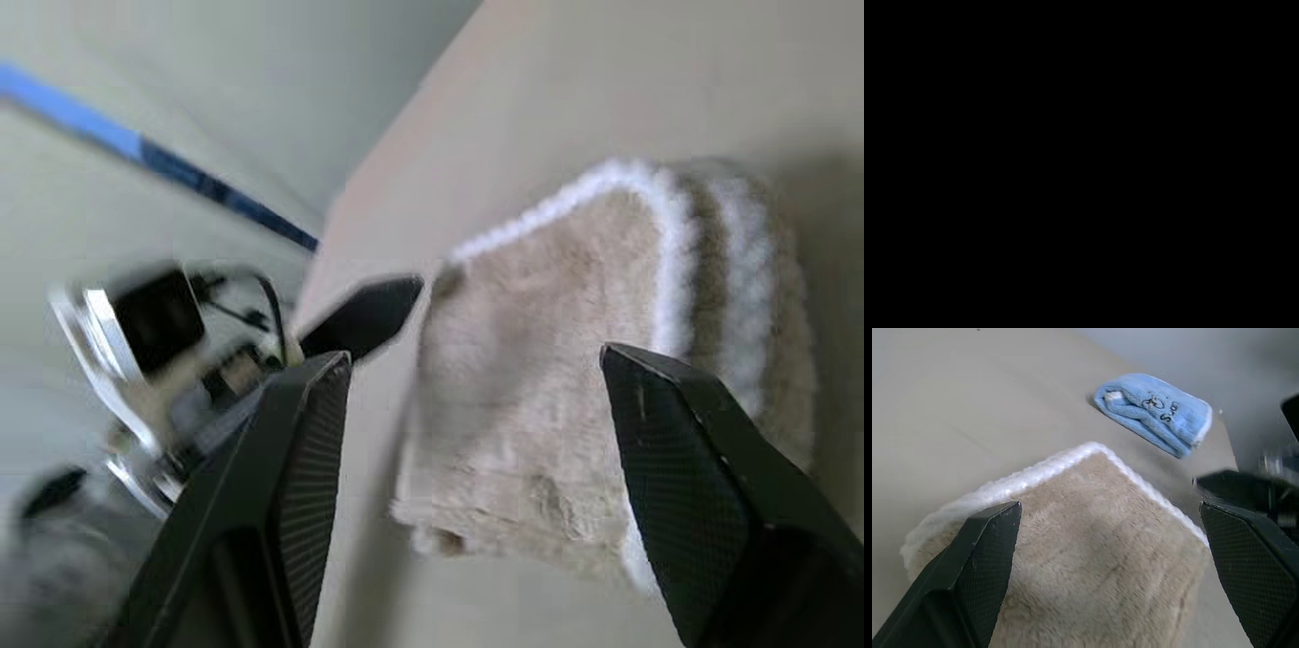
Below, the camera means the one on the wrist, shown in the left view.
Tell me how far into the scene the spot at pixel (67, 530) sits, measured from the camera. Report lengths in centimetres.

24.1 centimetres.

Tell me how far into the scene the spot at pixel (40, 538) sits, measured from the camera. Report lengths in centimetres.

24.1 centimetres.

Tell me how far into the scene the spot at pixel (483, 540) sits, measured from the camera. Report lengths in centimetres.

18.8 centimetres.

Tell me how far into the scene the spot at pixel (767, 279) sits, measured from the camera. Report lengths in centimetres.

11.6 centimetres.

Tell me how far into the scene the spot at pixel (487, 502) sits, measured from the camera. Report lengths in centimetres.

18.9 centimetres.

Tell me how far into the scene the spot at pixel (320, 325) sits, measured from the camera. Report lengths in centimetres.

24.5 centimetres.

